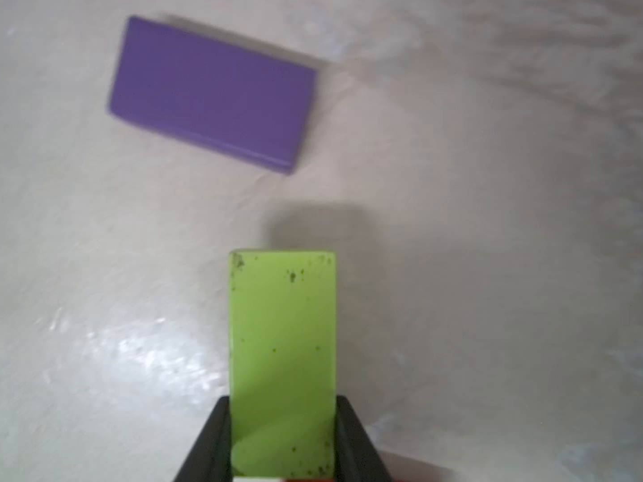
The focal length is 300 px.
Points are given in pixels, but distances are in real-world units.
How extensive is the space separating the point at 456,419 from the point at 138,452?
0.121 metres

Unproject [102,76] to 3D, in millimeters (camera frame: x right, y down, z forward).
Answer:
(-80, -56, 101)

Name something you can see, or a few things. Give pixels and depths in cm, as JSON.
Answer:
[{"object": "purple block", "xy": [211, 92], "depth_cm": 9.0}]

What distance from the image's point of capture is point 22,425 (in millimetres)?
104

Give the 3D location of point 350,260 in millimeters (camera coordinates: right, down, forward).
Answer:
(10, 7, 110)

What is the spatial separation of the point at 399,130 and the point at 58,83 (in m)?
0.124

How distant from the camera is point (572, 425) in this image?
118mm

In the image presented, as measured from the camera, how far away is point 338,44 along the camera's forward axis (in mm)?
107

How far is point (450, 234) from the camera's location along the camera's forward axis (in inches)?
4.43

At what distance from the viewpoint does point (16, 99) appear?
3.90 inches

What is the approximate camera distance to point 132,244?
10.4 cm

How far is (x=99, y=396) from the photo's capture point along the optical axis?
106 millimetres

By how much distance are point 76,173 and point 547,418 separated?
19.0cm

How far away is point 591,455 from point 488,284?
69mm

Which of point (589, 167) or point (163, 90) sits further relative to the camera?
point (589, 167)

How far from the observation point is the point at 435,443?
11.5cm

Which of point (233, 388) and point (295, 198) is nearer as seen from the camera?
point (233, 388)
